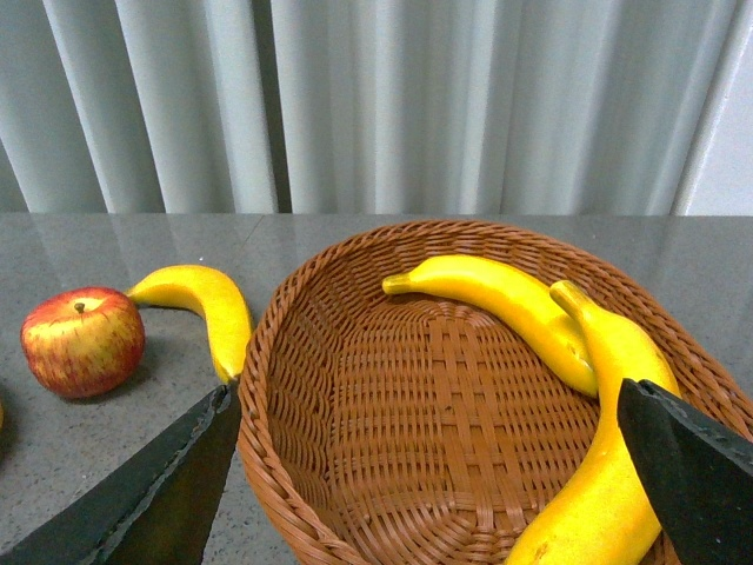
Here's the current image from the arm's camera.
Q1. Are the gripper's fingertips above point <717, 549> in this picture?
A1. Yes.

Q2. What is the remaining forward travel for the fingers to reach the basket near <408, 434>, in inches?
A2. Close to 4.8in.

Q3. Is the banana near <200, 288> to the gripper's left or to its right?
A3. Should be left.

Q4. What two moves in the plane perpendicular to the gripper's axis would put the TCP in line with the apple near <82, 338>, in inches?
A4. Shift 7.9in left and 4.3in down.

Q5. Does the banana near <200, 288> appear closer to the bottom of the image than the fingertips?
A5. No.

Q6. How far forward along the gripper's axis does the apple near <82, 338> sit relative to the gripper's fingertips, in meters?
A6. That'd be 0.169m.

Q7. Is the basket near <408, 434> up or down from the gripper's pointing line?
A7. Go down.

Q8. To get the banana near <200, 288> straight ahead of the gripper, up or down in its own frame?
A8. Move down.

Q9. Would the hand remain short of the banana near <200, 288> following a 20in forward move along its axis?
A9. no

